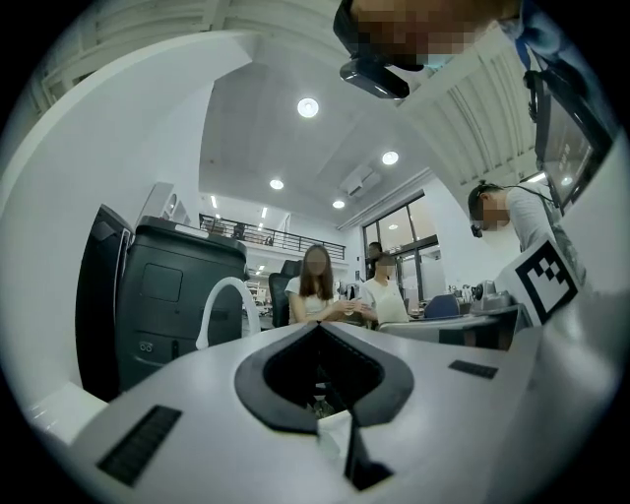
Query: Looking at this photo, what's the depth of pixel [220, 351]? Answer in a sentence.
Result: Pixel [220, 351] lies at roughly 6.2 centimetres from the camera.
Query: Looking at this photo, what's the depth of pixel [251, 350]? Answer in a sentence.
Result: Pixel [251, 350] lies at roughly 6.7 centimetres from the camera.
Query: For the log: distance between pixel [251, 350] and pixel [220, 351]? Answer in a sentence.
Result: The estimated distance from pixel [220, 351] to pixel [251, 350] is 1.7 centimetres.
